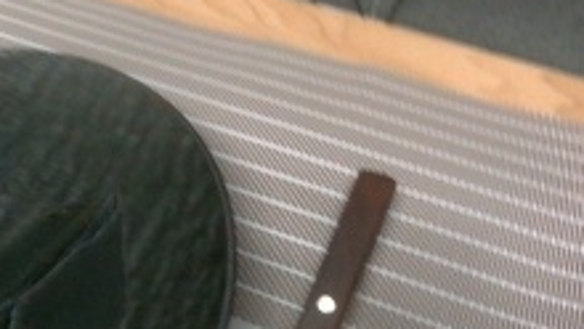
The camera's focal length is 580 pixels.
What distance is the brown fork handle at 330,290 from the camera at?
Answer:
It's 203 millimetres away.
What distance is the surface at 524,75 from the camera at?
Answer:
It's 303 millimetres away.
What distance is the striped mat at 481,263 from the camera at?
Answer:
It's 218 millimetres away.
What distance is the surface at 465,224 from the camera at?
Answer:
It's 228 millimetres away.
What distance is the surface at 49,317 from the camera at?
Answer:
It's 68 millimetres away.
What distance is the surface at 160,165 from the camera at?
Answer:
It's 222 millimetres away.
